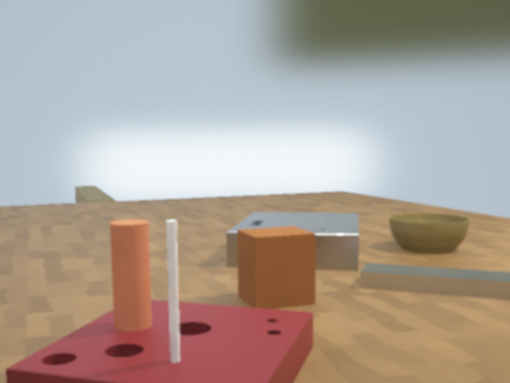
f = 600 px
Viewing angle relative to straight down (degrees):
85°
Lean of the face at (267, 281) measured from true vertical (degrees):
0°
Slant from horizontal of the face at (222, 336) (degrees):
0°
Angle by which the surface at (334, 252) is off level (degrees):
90°
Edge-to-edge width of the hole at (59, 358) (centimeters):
1.4 cm
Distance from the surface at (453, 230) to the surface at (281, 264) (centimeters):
23.6 cm
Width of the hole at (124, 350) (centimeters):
1.7 cm
